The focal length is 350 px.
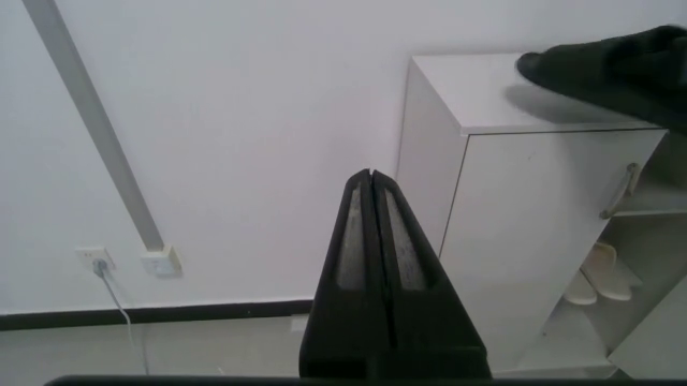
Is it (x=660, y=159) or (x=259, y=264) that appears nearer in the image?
(x=660, y=159)

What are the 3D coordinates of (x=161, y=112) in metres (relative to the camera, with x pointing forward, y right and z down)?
(0.567, -0.288, -0.137)

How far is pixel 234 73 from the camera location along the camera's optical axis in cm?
53.8

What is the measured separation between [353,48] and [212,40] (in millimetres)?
206

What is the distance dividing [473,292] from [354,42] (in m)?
0.408

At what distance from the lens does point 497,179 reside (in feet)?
1.235

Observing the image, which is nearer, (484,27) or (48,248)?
(484,27)

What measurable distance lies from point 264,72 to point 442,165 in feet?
1.020

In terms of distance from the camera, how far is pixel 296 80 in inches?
21.75

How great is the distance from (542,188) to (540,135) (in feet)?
0.242

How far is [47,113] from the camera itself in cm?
56.2

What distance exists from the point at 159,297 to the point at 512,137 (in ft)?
2.807

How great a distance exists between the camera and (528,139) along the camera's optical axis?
1.146 ft

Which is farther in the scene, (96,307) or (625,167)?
(96,307)

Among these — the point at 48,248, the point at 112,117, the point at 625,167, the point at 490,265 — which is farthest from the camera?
the point at 48,248

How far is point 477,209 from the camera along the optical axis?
1.315ft

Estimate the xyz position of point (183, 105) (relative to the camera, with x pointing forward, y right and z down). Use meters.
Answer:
(0.563, -0.251, -0.146)

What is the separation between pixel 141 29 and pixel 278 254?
49.3 cm

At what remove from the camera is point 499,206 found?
0.402 meters

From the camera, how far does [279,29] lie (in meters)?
0.507

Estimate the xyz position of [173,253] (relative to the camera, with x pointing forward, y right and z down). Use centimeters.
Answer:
(75.9, -36.0, 12.3)

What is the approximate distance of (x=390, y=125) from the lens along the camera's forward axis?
61.0 centimetres

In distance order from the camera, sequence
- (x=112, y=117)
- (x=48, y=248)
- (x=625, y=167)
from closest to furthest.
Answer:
(x=625, y=167) → (x=112, y=117) → (x=48, y=248)
